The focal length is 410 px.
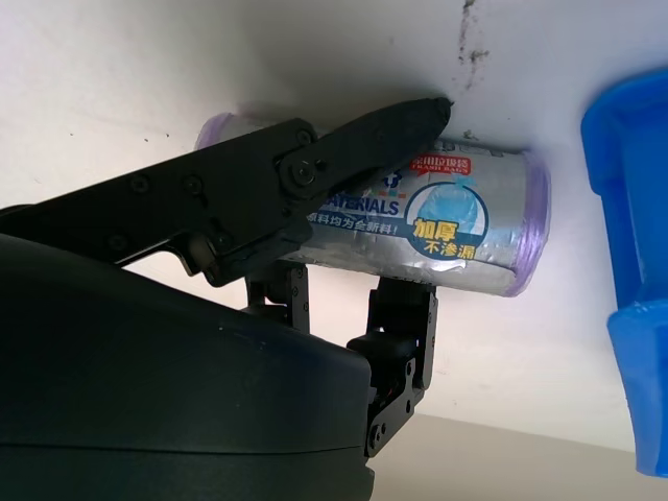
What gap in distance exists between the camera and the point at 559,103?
5.58 inches

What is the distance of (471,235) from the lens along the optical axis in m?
0.133

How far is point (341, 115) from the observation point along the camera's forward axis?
16.7cm

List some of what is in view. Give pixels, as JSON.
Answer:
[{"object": "trash-bag roll", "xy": [419, 215]}]

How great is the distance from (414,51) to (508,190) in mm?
58

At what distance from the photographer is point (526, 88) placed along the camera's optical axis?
14.0 centimetres

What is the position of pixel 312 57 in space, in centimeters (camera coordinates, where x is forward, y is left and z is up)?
(15.1, 1.1, 7.2)

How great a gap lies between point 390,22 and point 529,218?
0.079 m

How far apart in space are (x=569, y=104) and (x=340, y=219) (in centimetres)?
8.9

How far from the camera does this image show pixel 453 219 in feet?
0.438

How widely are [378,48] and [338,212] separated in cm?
5.9

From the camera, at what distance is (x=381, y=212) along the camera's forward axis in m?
0.137

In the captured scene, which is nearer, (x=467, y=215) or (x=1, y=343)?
(x=1, y=343)

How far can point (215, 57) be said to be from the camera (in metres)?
0.160

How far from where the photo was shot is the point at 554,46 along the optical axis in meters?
0.128

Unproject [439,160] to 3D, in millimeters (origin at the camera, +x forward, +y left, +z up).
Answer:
(139, -33, 31)
